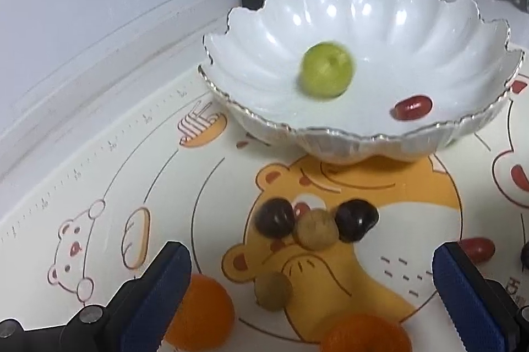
Input: If you extend the line from the green fruit at (326, 70) through the small red fruit at (414, 107) beyond the small red fruit at (414, 107), does it keep heading left or right horizontally?
Output: right
Input: To help a person at the camera spot the green fruit at (326, 70), should I tell them it's left or right of the small red fruit at (414, 107)?
Output: left
